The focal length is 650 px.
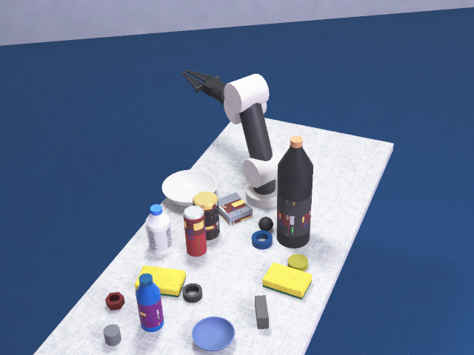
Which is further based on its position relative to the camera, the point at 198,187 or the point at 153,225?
the point at 198,187

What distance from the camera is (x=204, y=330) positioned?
1.46 meters

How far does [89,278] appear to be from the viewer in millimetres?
2624

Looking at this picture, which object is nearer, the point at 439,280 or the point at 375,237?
the point at 439,280

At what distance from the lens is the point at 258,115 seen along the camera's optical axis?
1.73 meters

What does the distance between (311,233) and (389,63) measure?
265.7cm

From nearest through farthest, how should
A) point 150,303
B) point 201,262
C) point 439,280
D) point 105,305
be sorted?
point 150,303, point 105,305, point 201,262, point 439,280

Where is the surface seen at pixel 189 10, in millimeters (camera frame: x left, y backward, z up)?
(332, -4558, 1179)

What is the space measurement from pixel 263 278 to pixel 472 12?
12.774ft

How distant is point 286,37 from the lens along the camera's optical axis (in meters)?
4.50

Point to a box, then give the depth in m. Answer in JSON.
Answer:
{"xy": [234, 208], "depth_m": 1.784}

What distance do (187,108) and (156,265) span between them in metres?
2.17

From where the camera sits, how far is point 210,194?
168.6 cm

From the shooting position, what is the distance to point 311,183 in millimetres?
1592

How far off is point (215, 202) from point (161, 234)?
0.525ft

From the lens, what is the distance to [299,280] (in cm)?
155.5

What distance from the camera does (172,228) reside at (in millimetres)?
1768

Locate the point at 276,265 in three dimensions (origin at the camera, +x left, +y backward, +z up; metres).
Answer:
(-0.098, -1.601, -0.218)

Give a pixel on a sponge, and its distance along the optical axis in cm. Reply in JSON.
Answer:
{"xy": [286, 280], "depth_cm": 155.6}
